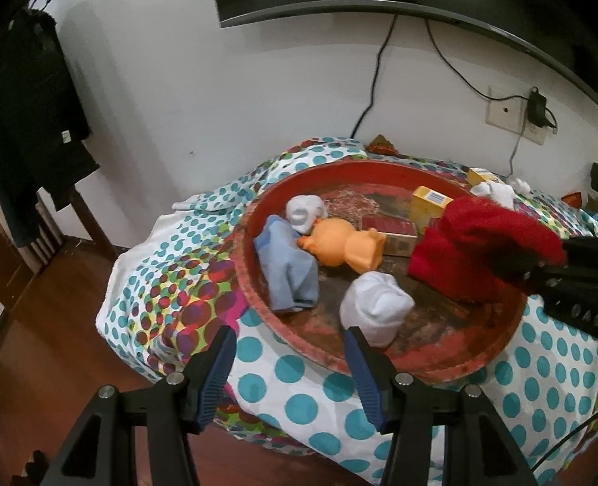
Pixel <385, 374> has a depth from the camera of 3 inches.
Between pixel <269, 177> and pixel <447, 393>, the one closer to the camera is pixel <447, 393>.
Relative to pixel <409, 333>, pixel <457, 177> is further back by 8 inches.
